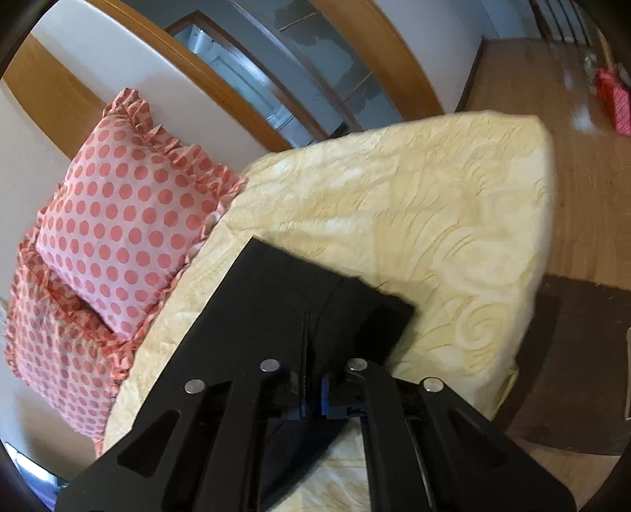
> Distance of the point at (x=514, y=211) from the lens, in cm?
8.6
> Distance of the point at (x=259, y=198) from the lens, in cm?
30.2
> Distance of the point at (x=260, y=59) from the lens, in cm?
156.0
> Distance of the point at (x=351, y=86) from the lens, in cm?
104.1
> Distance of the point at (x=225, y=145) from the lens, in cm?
54.7
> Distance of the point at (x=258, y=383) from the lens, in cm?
7.0
